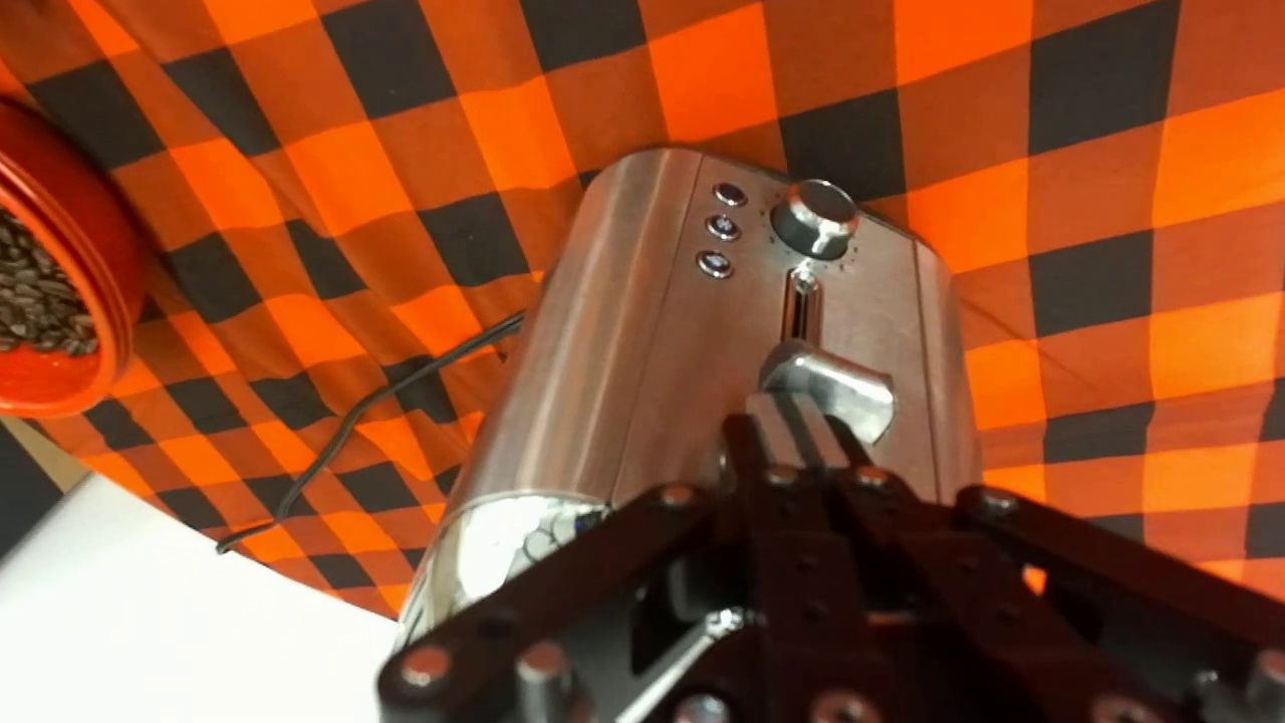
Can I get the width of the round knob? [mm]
26
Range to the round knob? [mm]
236
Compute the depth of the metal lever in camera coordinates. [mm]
175
